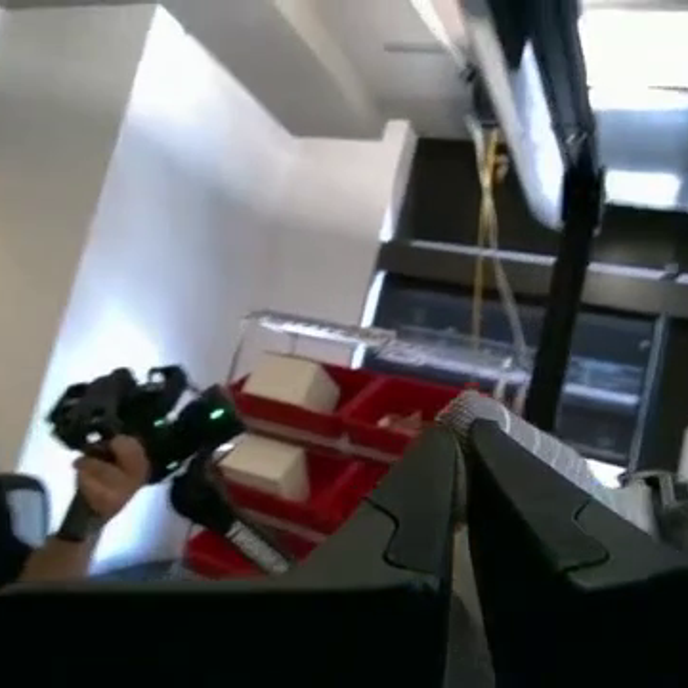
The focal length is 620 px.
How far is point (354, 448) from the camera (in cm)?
272.4
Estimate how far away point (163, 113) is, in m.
2.720
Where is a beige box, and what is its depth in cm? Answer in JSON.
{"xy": [264, 461], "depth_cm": 271.4}
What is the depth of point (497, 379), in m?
2.922
